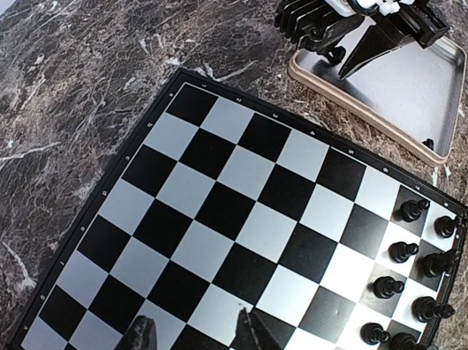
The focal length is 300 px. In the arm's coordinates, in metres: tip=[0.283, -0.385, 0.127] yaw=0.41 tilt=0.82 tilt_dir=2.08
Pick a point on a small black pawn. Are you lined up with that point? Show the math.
Small black pawn: pixel (402, 249)
Spot straight below the gripper: (211, 308)
Error right in the image ≈ 0.134 m
Error up in the image ≈ 0.026 m
Image right, in the arm's axes = (cos(yaw), sin(yaw)) = (cos(0.41), sin(0.41)) = (0.917, 0.399)
Image up, in the arm's axes = (-sin(yaw), cos(yaw)) = (-0.399, 0.917)
Move = error right · image right + error up · image up = 0.134 · (0.917, 0.399) + 0.026 · (-0.399, 0.917) = (0.113, 0.077) m
Target = tip + move = (0.283, -0.385) + (0.113, 0.077) = (0.396, -0.308) m
Distance to move = √(0.113² + 0.077²) = 0.137 m
Lined up (within 0.02 m)? 0.137 ≥ 0.02, so no
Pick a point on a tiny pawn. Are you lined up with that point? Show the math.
Tiny pawn: pixel (411, 209)
Spot straight below the gripper: (211, 308)
Error right in the image ≈ 0.149 m
Error up in the image ≈ 0.053 m
Image right, in the arm's axes = (cos(yaw), sin(yaw)) = (cos(0.41), sin(0.41)) = (0.917, 0.399)
Image up, in the arm's axes = (-sin(yaw), cos(yaw)) = (-0.399, 0.917)
Move = error right · image right + error up · image up = 0.149 · (0.917, 0.399) + 0.053 · (-0.399, 0.917) = (0.115, 0.108) m
Target = tip + move = (0.283, -0.385) + (0.115, 0.108) = (0.398, -0.277) m
Distance to move = √(0.115² + 0.108²) = 0.158 m
Lined up (within 0.02 m)? 0.158 ≥ 0.02, so no
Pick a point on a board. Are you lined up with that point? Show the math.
Board: pixel (230, 205)
Spot straight below the gripper: (211, 308)
Error right in the image ≈ 0.015 m
Error up in the image ≈ 0.069 m
Image right, in the arm's axes = (cos(yaw), sin(yaw)) = (cos(0.41), sin(0.41)) = (0.917, 0.399)
Image up, in the arm's axes = (-sin(yaw), cos(yaw)) = (-0.399, 0.917)
Move = error right · image right + error up · image up = 0.015 · (0.917, 0.399) + 0.069 · (-0.399, 0.917) = (-0.014, 0.069) m
Target = tip + move = (0.283, -0.385) + (-0.014, 0.069) = (0.269, -0.316) m
Distance to move = √((-0.014)² + 0.069²) = 0.070 m
Lined up (within 0.02 m)? 0.070 ≥ 0.02, so no
